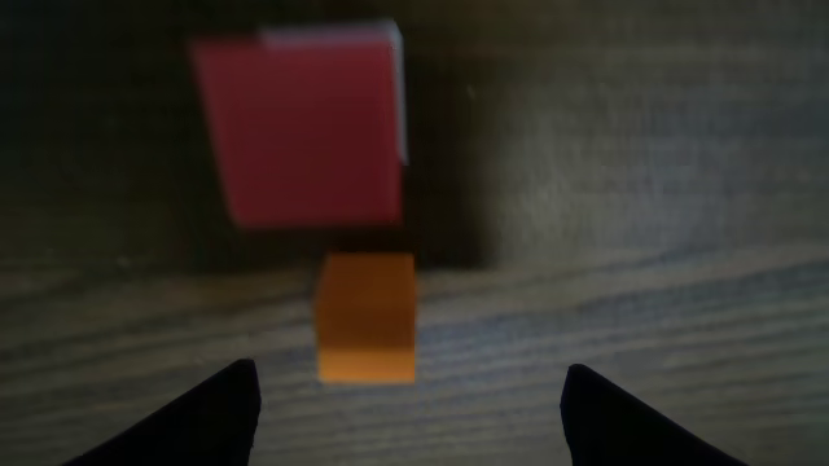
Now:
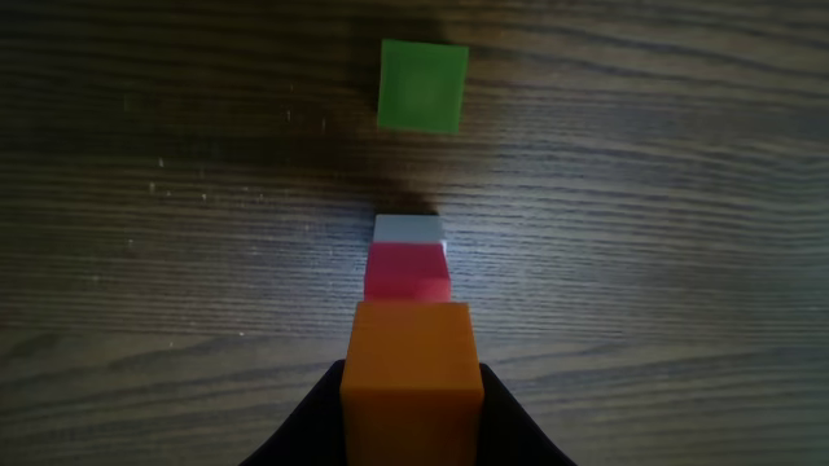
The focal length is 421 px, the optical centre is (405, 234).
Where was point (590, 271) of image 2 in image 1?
[657, 120]
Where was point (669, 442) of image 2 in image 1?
[775, 392]
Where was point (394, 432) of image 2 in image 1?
moved
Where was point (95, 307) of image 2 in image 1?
out of view
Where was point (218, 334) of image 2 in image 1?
[90, 265]
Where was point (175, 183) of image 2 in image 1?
out of view
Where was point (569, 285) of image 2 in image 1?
[623, 148]
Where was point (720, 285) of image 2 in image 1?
out of view
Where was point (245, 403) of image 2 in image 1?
[153, 365]
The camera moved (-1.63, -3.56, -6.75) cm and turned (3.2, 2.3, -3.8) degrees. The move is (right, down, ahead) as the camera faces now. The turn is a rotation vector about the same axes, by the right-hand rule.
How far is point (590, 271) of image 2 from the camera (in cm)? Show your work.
Same point in image 1: (657, 120)
Lens distortion: small
With the camera's turn undone = (657, 120) rotated by (-3.2, -2.3, 3.8) degrees = (638, 163)
Parallax in y = 163 - 271 = -108 px
Pixels from centre = 163 - 234 = -71 px
Depth = (focal length · move down - pixels from centre · move ahead) / parallax = (421 · (-3.56) - (-71) · (-6.75)) / (-108) = (-1498.76 - 479.25) / (-108) = -1978.01 / (-108) = 18.3 cm
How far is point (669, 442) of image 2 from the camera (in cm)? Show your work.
Same point in image 1: (775, 392)
Lens distortion: small
With the camera's turn undone = (775, 392) rotated by (-3.2, -2.3, 3.8) degrees = (743, 437)
Parallax in x = 743 - 669 = 74 px
Pixels from centre = 743 - 405 = 338 px
Depth = (focal length · move right - pixels from centre · move ahead) / parallax = (421 · (-1.63) - 338 · (-6.75)) / 74 = (-686.23 - (-2281.5)) / 74 = 1595.27 / 74 = 21.6 cm
